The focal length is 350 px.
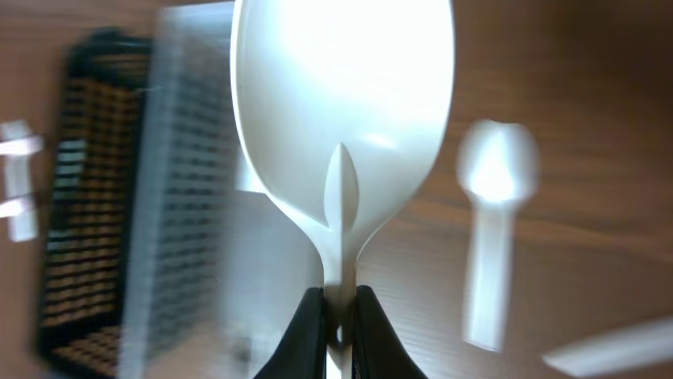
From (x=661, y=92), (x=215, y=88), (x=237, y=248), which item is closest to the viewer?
(x=661, y=92)

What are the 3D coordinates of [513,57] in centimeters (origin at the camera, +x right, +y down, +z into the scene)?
(13.3, -9.9, 26.0)

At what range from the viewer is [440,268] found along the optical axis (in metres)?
0.274

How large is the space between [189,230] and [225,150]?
8.2 centimetres

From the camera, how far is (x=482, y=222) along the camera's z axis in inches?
10.40

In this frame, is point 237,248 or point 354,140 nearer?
point 354,140

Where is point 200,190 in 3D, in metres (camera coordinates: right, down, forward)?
(-0.122, 0.001, 0.310)

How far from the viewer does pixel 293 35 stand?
10.7 cm

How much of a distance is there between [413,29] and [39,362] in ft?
1.364

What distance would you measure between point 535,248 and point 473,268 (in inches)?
1.77

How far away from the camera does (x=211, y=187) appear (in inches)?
12.71

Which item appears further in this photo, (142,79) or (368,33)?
(142,79)

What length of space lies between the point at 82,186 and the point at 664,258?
0.474 meters

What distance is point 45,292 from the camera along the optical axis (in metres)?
0.315

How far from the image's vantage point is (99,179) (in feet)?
1.132

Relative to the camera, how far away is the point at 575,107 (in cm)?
24.6

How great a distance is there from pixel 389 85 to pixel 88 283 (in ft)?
1.254

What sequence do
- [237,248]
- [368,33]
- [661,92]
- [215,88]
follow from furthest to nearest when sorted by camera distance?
[237,248] → [215,88] → [661,92] → [368,33]

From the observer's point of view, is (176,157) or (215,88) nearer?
(176,157)

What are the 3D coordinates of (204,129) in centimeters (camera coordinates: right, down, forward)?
(-11.7, -5.3, 30.5)

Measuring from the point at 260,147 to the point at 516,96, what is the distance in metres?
0.226

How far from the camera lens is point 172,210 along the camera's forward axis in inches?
11.17

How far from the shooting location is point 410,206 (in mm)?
283
